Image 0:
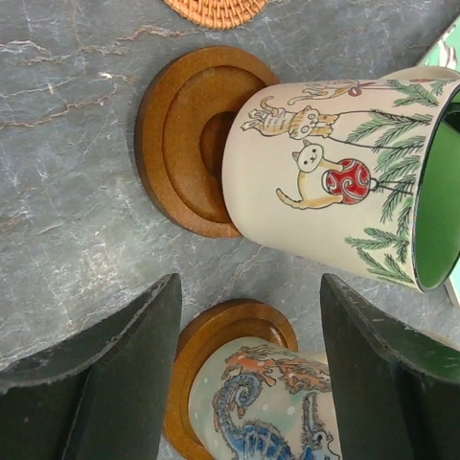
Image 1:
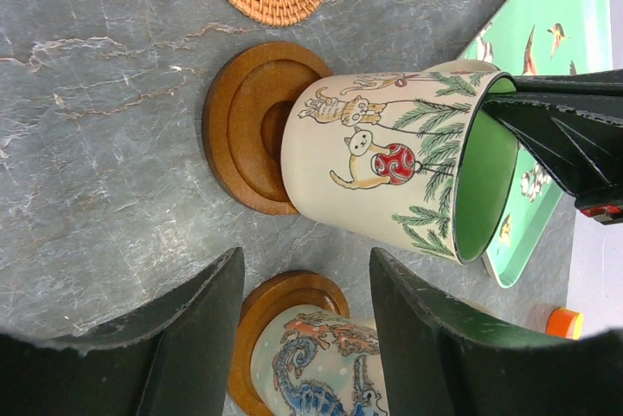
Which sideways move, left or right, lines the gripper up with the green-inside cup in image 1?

right

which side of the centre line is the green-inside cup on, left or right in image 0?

right

